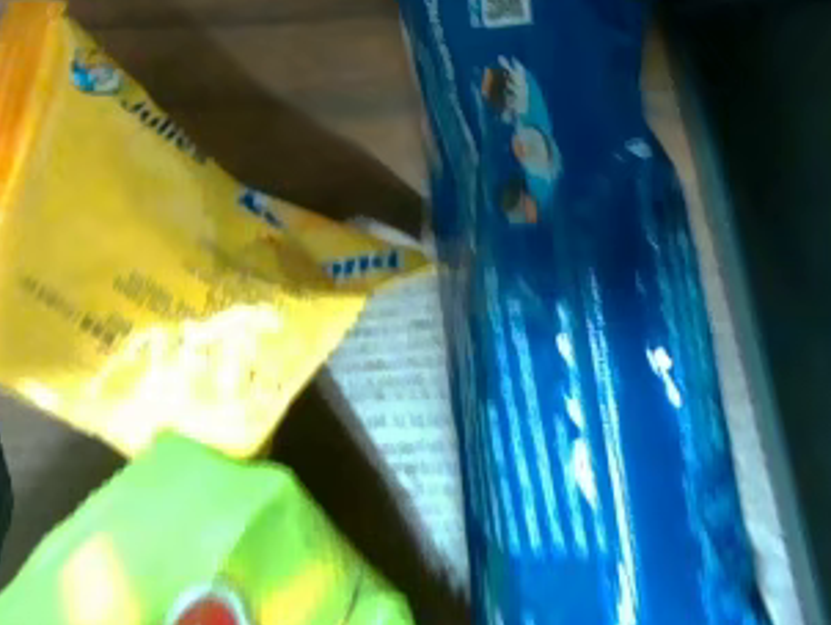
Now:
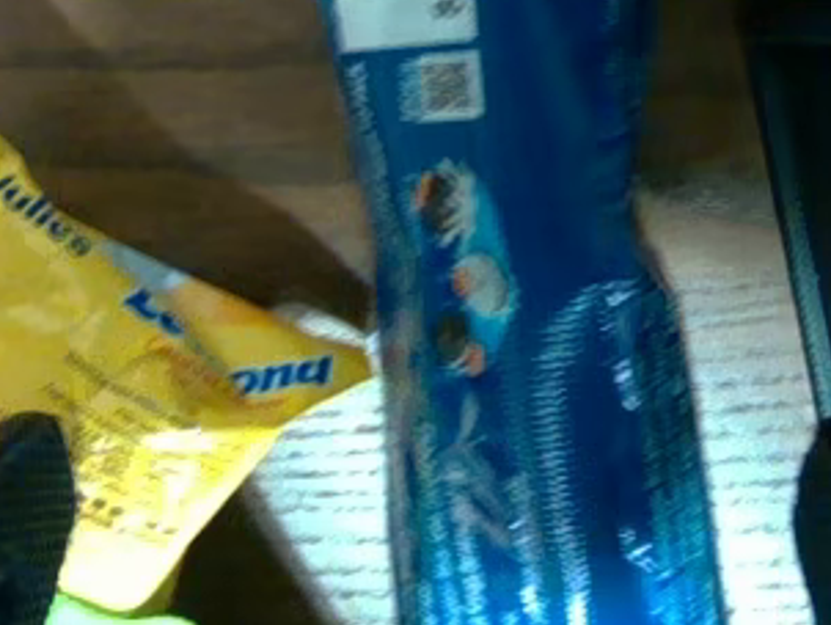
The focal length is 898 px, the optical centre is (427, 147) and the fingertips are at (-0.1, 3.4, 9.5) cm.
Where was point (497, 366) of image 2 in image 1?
[546, 216]
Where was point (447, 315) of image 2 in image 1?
[508, 176]
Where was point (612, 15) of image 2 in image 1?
out of view
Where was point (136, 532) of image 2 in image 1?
[252, 387]
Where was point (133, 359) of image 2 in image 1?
[248, 243]
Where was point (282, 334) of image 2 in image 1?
[356, 236]
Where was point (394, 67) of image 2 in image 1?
out of view
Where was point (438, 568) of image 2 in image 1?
[502, 385]
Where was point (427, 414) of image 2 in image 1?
[492, 261]
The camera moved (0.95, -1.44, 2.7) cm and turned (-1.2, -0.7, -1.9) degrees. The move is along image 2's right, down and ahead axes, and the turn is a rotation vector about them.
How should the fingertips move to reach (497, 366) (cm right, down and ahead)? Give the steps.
Match in image 1: (546, 216)
Lens distortion: small
Without the rotation = (546, 216) rotated by (1.2, 0.7, 1.9) degrees = (555, 201)
Shift in y = 201 − 366 = -165 px
Pixels from centre = 201 − 147 = 54 px
Depth = (focal length × move down − pixels from centre × move ahead) ÷ shift = (898 × (-1.44) − 54 × 2.7) ÷ (-165) = (-1293.12 − 145.8) ÷ (-165) = -1438.92 ÷ (-165) = 8.7 cm
Right of the camera = (x − centre x) × depth ÷ focal length = (497 − 427) × 8.7 ÷ 898 = 0.7 cm
Down from the camera = (y − centre y) × depth ÷ focal length = (366 − 147) × 8.7 ÷ 898 = 2.1 cm
From the fingertips = (right, down, depth) − fingertips = (0.7, 2.1, 8.7) − (-0.1, 3.4, 9.5) = (0.8, -1.3, -0.8) cm
If I closed now, would that point be between the fingertips? maybe
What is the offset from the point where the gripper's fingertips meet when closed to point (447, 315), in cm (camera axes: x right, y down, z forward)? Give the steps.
Match in image 1: (508, 176)
Lens distortion: small
Without the rotation = (508, 176) rotated by (1.2, 0.7, 1.9) degrees = (518, 160)
Shift in y = 160 − 315 = -155 px
Pixels from centre = 160 − 147 = 13 px
Depth = (focal length × move down − pixels from centre × move ahead) ÷ shift = (898 × (-1.44) − 13 × 2.7) ÷ (-155) = (-1293.12 − 35.1) ÷ (-155) = -1328.22 ÷ (-155) = 8.6 cm
Right of the camera = (x − centre x) × depth ÷ focal length = (447 − 427) × 8.6 ÷ 898 = 0.2 cm
Down from the camera = (y − centre y) × depth ÷ focal length = (315 − 147) × 8.6 ÷ 898 = 1.6 cm
From the fingertips = (right, down, depth) − fingertips = (0.2, 1.6, 8.6) − (-0.1, 3.4, 9.5) = (0.3, -1.8, -0.9) cm
If I closed now, would that point be between the fingertips? no
